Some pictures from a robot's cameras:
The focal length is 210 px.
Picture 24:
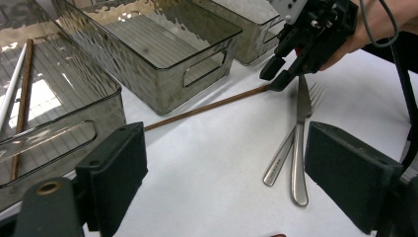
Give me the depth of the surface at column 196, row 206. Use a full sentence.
The surface at column 196, row 206 lies at roughly 21 centimeters from the camera.
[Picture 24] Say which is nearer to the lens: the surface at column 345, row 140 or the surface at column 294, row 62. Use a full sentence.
Of the surface at column 345, row 140 and the surface at column 294, row 62, the lower depth value goes to the surface at column 345, row 140.
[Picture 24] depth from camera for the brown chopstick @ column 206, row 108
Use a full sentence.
Looking through the camera, the brown chopstick @ column 206, row 108 is about 30 centimeters away.
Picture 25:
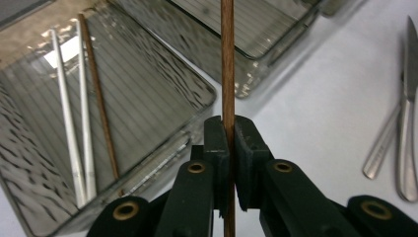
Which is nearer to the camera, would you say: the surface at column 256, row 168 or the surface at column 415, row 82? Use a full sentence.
Between the surface at column 256, row 168 and the surface at column 415, row 82, the one that comes first in depth is the surface at column 256, row 168.
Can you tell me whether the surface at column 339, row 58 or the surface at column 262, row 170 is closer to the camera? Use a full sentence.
Between the surface at column 339, row 58 and the surface at column 262, row 170, the one that comes first in depth is the surface at column 262, row 170.
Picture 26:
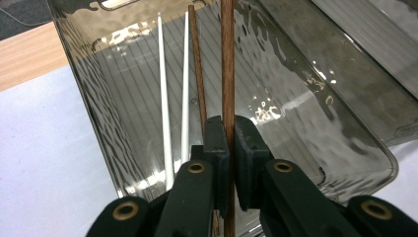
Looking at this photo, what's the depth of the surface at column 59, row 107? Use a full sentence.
Relative to the camera, the surface at column 59, row 107 sits at a depth of 22 centimeters.
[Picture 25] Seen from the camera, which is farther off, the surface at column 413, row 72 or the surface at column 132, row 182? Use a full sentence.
Of the surface at column 413, row 72 and the surface at column 132, row 182, the one farther from the camera is the surface at column 413, row 72.
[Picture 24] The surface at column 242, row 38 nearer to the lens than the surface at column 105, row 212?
No
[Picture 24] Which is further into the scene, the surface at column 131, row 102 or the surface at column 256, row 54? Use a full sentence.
Depth comparison of the surface at column 131, row 102 and the surface at column 256, row 54: the farther is the surface at column 256, row 54.
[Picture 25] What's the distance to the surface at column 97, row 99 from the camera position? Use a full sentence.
The distance from the camera to the surface at column 97, row 99 is 24 centimeters.
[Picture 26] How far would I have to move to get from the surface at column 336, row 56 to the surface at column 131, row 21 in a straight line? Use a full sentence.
Taking depth into account, the surface at column 336, row 56 and the surface at column 131, row 21 are 22 centimeters apart.
